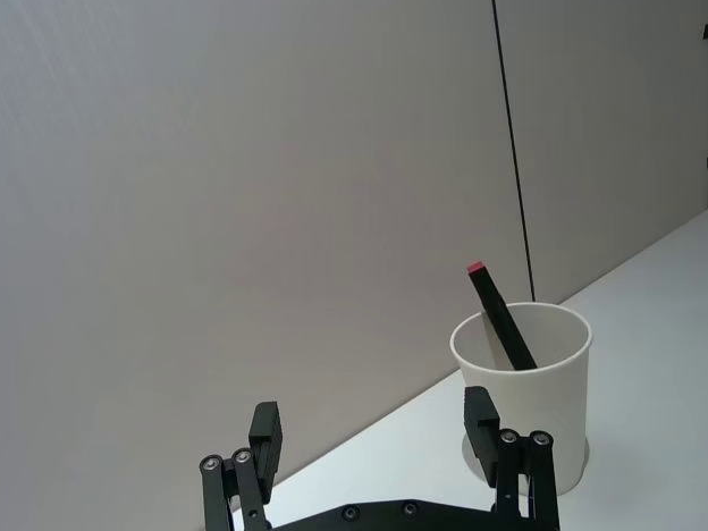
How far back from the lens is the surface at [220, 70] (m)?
Depth: 0.311 m.
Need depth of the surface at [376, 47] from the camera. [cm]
Close to 37.0 cm.
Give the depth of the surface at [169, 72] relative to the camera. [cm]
About 29.5 cm.
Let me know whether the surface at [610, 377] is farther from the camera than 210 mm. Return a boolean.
true
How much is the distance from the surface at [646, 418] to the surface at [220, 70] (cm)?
Around 40.7 cm, point to point.
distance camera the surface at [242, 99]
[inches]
Approximately 12.6 in.
